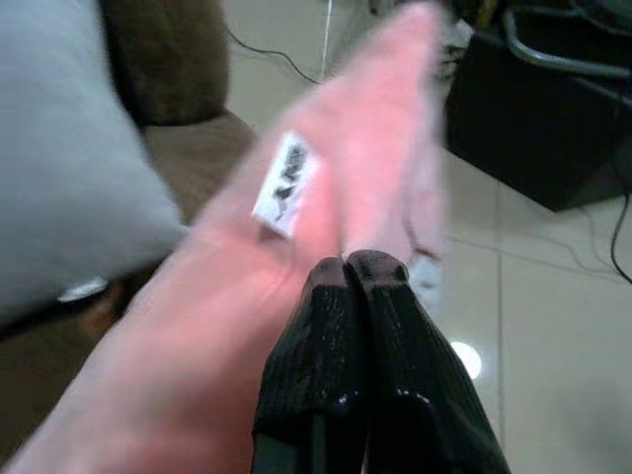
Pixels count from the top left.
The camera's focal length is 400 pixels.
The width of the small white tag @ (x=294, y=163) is 0.5 inches.
